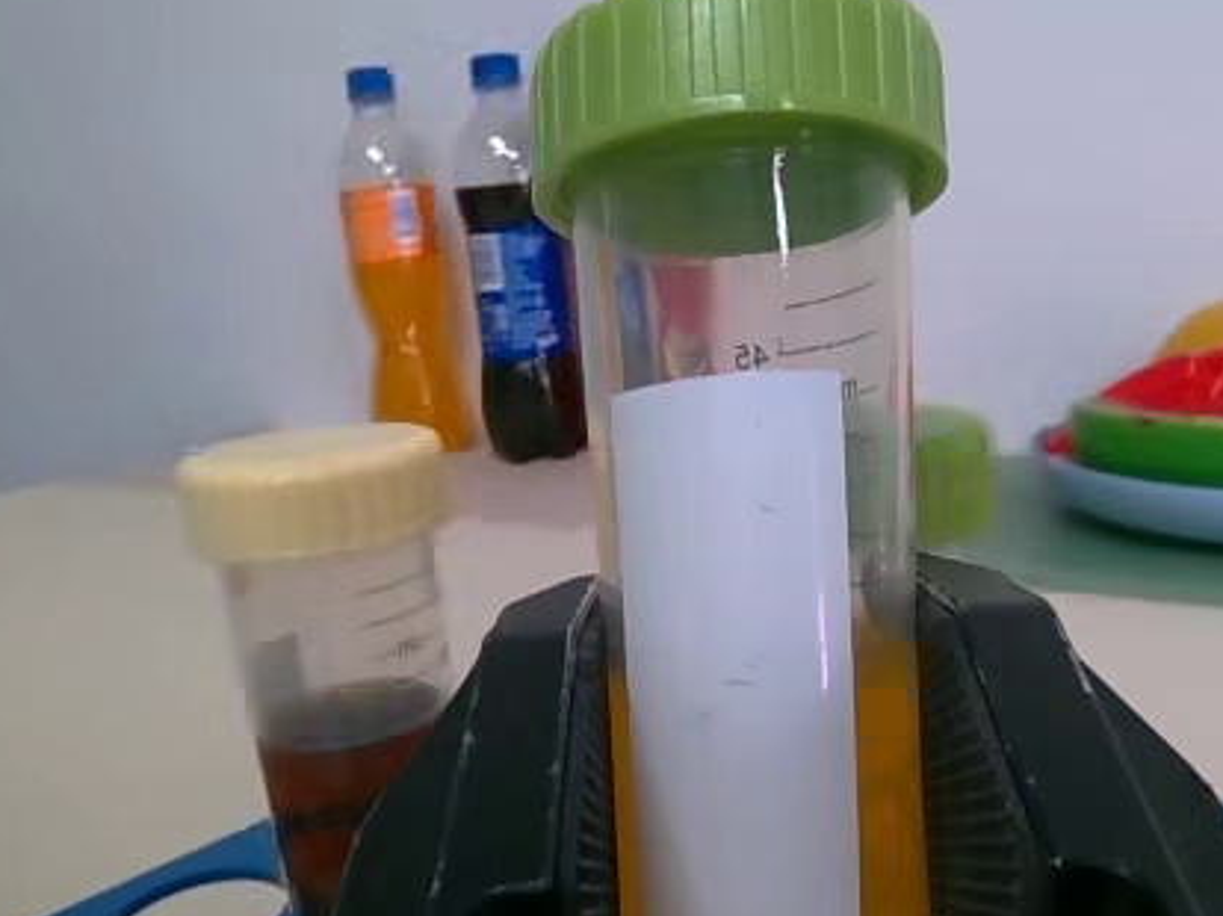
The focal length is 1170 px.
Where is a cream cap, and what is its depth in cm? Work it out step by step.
Position in the image: (338, 489)
Endpoints: (183, 506), (444, 478)
Apparent size = √((444 - 183)² + (506 - 478)²) = 262 px
True size ≈ 3.2 cm
Distance = focal length × true size / apparent size = 1170 × 3.2 / 262 = 14.3 cm
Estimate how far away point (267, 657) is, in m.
0.149
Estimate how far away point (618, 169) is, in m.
0.085
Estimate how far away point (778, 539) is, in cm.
8.2
